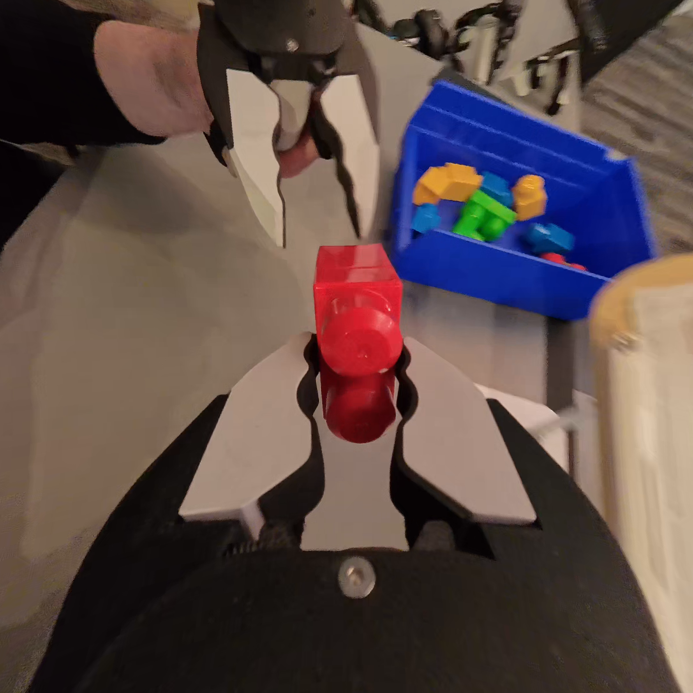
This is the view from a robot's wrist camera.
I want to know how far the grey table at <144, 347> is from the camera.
0.292 m

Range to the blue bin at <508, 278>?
0.345 m

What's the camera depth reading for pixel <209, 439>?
0.079 m

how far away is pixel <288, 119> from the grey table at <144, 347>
0.224 m

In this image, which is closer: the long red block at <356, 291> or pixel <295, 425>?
pixel <295, 425>

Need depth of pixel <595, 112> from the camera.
2.159 m

